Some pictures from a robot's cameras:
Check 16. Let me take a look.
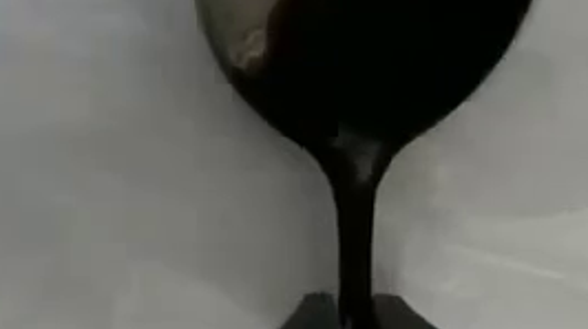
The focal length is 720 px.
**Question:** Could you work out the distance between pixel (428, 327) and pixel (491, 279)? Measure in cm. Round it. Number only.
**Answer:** 4

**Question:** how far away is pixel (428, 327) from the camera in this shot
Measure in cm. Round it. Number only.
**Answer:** 9

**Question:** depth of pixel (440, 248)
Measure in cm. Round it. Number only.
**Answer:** 12

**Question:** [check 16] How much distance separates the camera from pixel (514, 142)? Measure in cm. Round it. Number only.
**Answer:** 11

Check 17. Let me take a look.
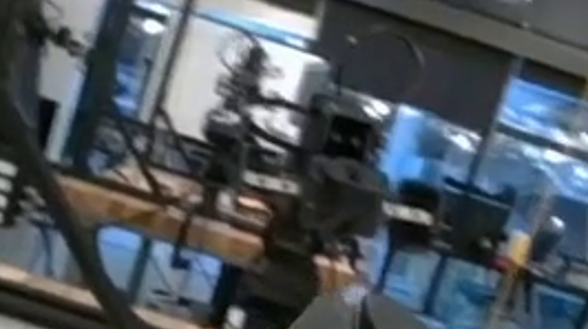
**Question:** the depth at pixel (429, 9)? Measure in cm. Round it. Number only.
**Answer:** 459

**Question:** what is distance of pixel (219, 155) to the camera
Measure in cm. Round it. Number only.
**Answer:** 179

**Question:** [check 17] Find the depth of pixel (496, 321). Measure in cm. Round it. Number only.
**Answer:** 417

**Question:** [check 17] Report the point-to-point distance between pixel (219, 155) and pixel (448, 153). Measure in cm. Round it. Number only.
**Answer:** 303

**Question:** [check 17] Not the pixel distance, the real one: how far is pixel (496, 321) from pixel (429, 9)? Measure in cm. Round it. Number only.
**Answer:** 196

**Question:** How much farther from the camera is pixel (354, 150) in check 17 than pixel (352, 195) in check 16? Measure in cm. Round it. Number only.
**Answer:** 55

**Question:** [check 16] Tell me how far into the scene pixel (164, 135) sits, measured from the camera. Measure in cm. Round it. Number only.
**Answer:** 11

